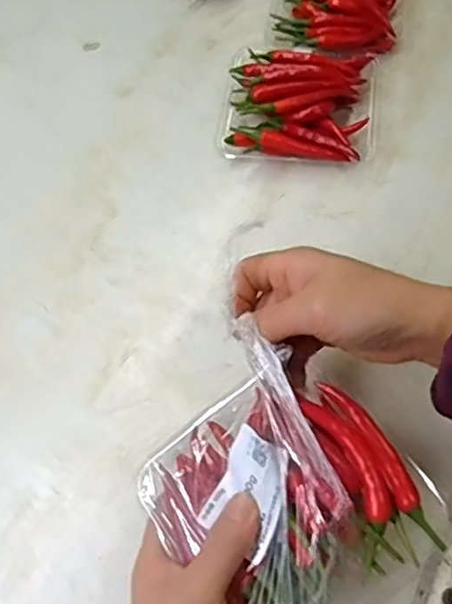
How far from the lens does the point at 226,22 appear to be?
595mm

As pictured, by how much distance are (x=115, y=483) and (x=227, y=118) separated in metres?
0.30

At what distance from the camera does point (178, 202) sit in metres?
0.50

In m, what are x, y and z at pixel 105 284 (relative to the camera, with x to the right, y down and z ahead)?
(-0.090, -0.013, 0.472)

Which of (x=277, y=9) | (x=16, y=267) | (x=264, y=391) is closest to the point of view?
(x=264, y=391)

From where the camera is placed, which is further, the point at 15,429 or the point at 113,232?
the point at 113,232

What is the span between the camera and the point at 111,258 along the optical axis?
48.2cm

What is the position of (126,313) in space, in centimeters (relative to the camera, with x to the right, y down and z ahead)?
(-7.2, 0.8, 46.0)

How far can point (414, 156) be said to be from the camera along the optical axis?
49.8cm

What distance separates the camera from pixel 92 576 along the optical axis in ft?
1.27

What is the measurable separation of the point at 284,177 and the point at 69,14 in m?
0.30

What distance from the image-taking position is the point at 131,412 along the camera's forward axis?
0.43 m

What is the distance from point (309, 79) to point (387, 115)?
0.08 metres

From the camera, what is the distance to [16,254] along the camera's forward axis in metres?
0.49

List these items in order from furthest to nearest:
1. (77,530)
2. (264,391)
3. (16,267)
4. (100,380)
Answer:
(16,267) → (100,380) → (77,530) → (264,391)

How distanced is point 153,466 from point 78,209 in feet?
0.76

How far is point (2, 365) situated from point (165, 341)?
0.375 ft

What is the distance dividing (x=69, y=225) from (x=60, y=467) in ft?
0.61

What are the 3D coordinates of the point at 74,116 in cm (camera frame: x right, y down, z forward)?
(-13.5, -16.5, 55.8)

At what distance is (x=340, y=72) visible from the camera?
505mm

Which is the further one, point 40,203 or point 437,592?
point 40,203

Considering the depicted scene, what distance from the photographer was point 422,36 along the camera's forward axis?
55.9 cm

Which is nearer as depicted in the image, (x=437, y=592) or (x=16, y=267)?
(x=437, y=592)
